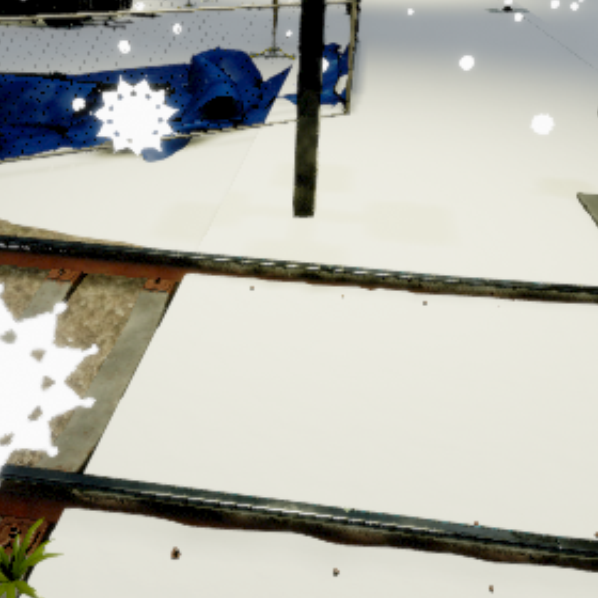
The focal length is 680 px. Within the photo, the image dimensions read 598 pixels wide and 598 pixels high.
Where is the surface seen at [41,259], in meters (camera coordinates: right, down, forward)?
(-1.88, -0.31, 4.90)

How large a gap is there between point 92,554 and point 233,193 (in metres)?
3.82

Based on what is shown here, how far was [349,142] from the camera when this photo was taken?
755 cm

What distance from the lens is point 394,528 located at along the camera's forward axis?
2.96 metres

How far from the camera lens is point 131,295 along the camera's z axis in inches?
189

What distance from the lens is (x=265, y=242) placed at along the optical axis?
17.5 feet

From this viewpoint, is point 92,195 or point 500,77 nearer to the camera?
point 92,195

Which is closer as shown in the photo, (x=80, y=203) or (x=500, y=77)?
(x=80, y=203)

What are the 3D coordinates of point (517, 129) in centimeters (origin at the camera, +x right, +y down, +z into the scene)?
(263, -210, 818)

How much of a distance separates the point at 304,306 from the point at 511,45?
10.6 m

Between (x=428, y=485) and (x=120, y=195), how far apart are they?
13.9ft

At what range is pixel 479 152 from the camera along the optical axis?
7.37 meters

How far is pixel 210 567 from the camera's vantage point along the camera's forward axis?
2895 mm

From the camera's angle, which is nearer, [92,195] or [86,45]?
[92,195]

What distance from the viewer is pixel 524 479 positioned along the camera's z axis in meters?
3.39

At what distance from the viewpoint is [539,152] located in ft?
24.4

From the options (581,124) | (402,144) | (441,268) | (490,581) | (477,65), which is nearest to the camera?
(490,581)

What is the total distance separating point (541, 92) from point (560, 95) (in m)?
0.26

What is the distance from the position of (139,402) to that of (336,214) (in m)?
2.77

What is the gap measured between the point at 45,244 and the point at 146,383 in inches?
65.4

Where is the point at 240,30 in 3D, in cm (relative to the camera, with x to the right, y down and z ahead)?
(-132, -604, 1450)

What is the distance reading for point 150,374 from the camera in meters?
3.88

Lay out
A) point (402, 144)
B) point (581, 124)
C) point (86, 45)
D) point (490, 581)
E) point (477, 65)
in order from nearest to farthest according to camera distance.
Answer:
point (490, 581)
point (402, 144)
point (581, 124)
point (477, 65)
point (86, 45)
